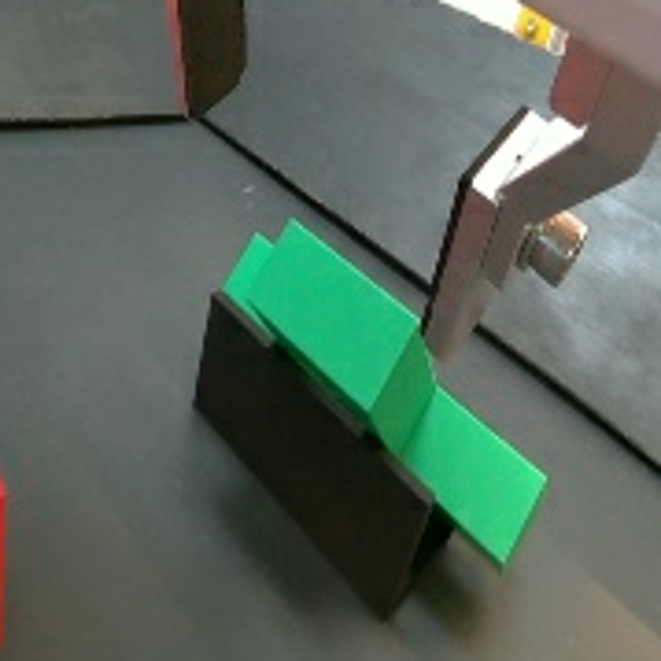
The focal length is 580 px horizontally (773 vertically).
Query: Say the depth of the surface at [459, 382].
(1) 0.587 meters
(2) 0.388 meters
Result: (2) 0.388 meters
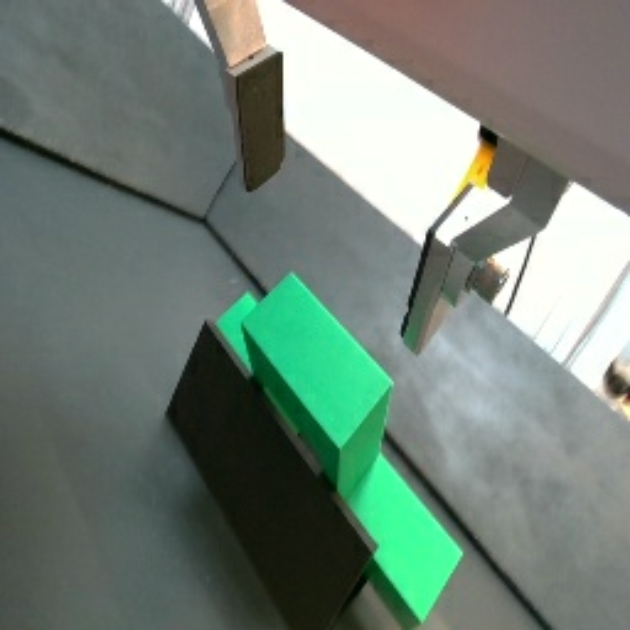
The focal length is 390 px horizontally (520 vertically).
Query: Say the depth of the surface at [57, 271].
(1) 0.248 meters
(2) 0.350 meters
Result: (1) 0.248 meters
